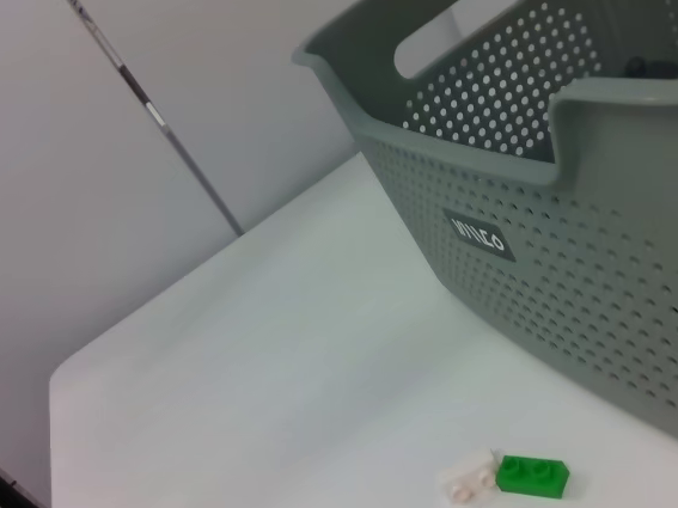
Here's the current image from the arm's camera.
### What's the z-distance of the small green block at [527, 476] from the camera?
Looks like 349 millimeters.

